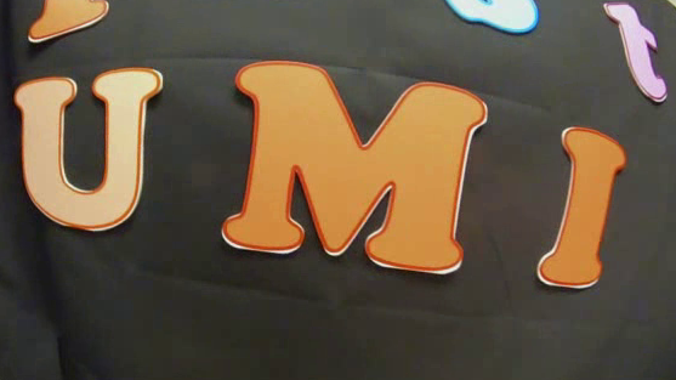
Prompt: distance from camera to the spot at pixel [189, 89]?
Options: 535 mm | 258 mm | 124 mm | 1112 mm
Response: 535 mm

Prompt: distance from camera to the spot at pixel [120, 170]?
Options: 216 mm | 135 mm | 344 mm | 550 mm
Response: 550 mm

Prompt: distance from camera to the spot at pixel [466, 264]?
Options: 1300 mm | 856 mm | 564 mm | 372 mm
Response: 564 mm

